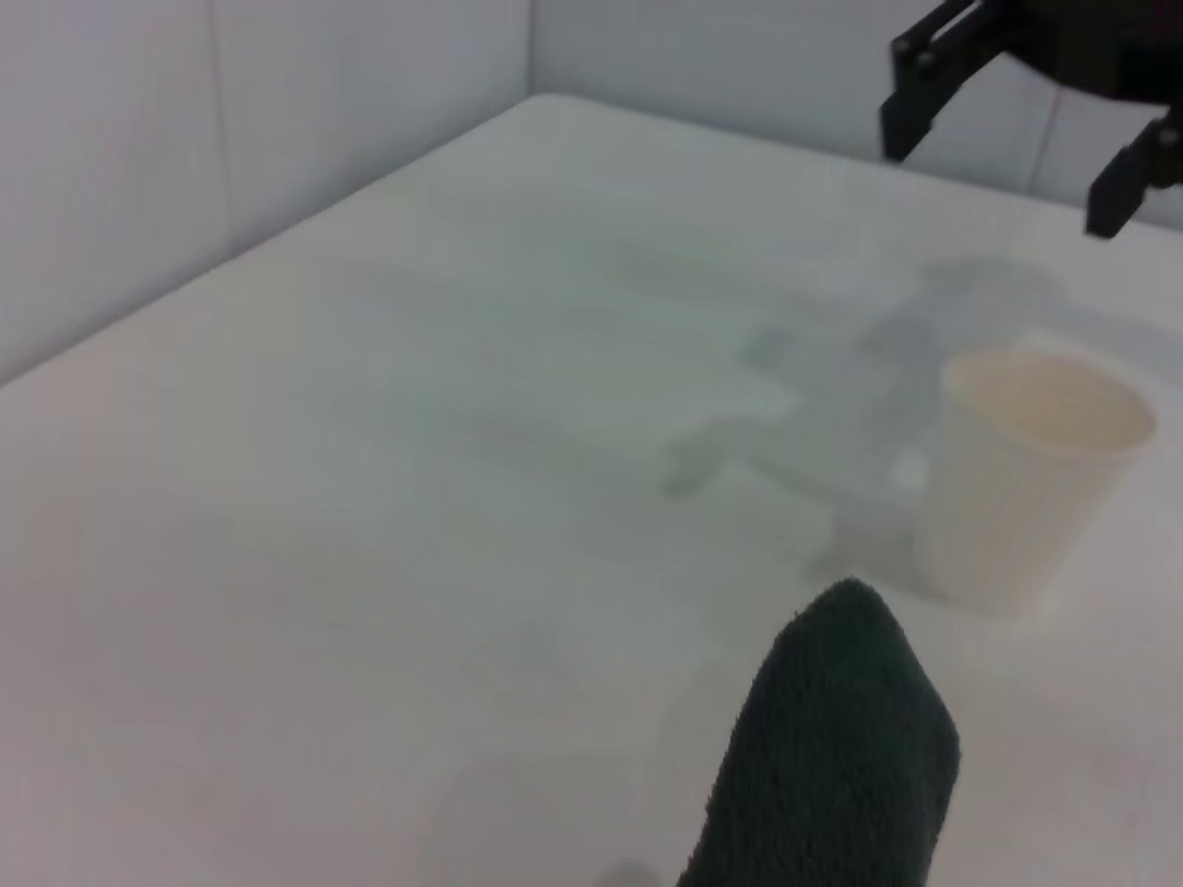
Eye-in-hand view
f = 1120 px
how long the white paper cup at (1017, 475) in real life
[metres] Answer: 0.096 m
